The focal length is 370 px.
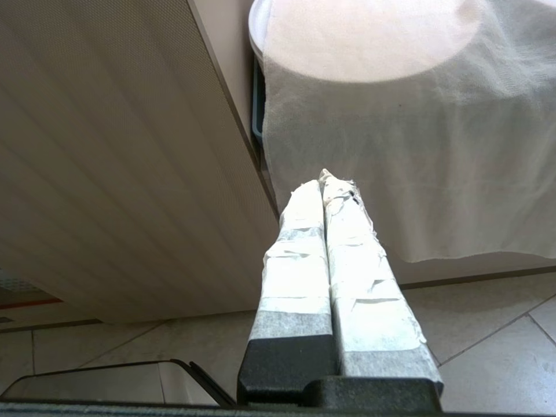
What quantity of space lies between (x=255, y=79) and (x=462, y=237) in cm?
31.7

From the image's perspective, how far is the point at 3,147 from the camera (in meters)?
0.33

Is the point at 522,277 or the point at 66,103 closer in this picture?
the point at 66,103

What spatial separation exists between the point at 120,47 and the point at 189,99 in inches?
2.34

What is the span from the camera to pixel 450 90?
31.8 cm

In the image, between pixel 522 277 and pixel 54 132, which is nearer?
pixel 54 132

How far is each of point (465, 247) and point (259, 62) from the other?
0.34 meters

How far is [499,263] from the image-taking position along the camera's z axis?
1.919 feet

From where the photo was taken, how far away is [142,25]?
240mm

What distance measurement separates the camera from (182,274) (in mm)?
552

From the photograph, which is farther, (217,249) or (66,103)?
(217,249)

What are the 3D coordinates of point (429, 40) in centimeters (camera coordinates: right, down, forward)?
(14.1, -15.6, 33.7)

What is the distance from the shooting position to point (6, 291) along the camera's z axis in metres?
0.81

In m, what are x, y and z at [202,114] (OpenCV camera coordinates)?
(-0.061, -0.076, 0.304)

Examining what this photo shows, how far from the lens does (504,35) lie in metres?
0.34

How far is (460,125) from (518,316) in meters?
0.45

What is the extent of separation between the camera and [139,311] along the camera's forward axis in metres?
0.68
